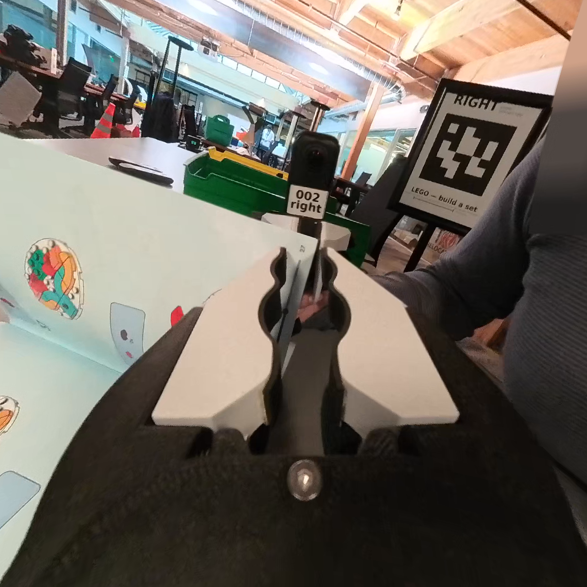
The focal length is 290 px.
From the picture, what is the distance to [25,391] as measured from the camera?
160 mm

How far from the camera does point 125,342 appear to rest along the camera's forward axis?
17.3 cm

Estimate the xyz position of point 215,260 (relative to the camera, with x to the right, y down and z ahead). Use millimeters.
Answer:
(-38, -17, 148)

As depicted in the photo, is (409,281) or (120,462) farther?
(409,281)

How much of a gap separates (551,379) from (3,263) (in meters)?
0.378

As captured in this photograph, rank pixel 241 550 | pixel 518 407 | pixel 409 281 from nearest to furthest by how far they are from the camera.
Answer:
pixel 241 550 < pixel 518 407 < pixel 409 281

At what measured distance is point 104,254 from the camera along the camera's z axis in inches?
6.11

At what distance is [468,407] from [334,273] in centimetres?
6.5

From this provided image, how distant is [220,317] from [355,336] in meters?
0.041

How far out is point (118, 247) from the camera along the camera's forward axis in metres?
0.153

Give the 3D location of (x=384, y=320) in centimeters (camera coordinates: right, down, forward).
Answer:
(2.8, 0.8, 8.9)

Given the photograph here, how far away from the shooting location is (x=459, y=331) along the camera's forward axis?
393 millimetres

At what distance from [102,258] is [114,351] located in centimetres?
5.7

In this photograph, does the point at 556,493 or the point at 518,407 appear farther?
the point at 518,407

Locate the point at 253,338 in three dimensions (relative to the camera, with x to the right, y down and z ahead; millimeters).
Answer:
(-11, 12, 84)

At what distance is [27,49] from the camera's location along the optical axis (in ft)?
9.964

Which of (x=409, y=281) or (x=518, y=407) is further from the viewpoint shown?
(x=409, y=281)

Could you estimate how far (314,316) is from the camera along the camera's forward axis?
1.033 ft

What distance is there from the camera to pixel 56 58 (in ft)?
11.242

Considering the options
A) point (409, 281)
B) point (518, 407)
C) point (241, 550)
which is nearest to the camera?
point (241, 550)

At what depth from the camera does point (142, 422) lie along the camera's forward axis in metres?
0.066

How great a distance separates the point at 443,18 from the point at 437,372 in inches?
232.18

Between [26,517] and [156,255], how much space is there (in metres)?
0.112
